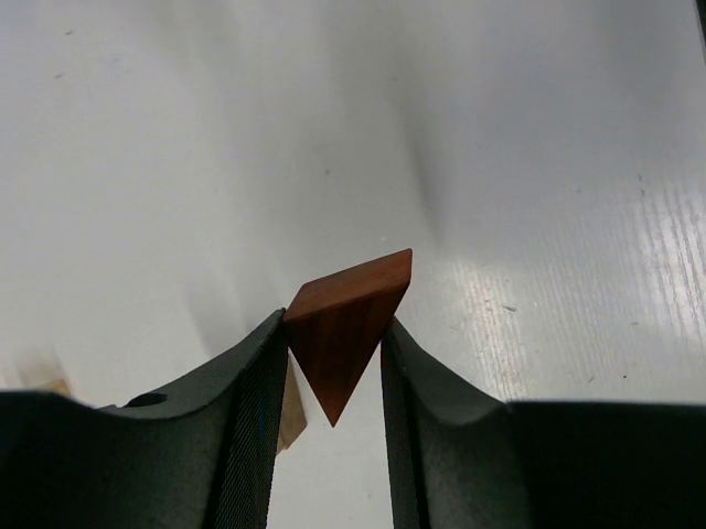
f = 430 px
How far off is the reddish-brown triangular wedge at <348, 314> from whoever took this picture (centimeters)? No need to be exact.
The reddish-brown triangular wedge at <348, 314> sits about 12 cm away.

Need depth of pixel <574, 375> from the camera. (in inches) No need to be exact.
I'd say 10 in.

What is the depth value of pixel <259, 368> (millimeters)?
Roughly 97 mm from the viewpoint.

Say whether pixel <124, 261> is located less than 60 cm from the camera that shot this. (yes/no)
yes

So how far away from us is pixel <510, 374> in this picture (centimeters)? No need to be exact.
Around 26 cm.

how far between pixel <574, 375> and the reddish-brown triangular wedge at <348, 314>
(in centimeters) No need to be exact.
Estimated: 18 cm.

